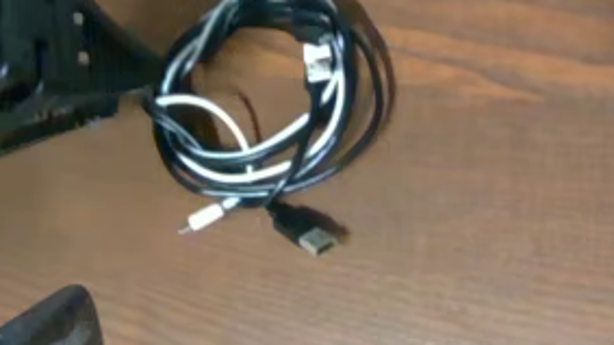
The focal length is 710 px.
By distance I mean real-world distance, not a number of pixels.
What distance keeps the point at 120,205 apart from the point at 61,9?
13.3 centimetres

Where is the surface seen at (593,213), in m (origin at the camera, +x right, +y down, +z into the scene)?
(0.126, 0.018, 0.301)

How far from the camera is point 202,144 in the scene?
385 mm

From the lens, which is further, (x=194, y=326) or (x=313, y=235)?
(x=194, y=326)

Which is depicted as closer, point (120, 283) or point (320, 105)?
point (320, 105)

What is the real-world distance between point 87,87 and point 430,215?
0.550ft

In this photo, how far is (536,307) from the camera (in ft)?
1.00

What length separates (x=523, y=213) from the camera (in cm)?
31.5

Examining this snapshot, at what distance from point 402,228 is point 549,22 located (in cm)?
12.3

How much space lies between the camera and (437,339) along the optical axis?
0.32m

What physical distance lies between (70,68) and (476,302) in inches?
8.14

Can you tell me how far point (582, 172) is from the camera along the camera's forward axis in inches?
12.09

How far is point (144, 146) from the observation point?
419mm

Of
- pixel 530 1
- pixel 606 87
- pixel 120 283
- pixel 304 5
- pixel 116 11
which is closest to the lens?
pixel 606 87

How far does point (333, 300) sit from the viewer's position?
34.6cm

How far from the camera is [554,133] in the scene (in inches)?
12.46

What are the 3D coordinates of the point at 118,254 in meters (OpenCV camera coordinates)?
(-0.103, 0.045, 0.408)

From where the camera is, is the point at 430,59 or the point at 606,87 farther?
the point at 430,59

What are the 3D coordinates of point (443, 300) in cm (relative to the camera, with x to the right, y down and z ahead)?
(6.3, 5.7, 32.2)

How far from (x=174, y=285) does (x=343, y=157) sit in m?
0.11

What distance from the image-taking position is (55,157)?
0.45 meters

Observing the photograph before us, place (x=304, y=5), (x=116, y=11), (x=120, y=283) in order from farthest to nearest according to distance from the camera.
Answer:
(x=116, y=11), (x=120, y=283), (x=304, y=5)

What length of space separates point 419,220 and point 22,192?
255 millimetres
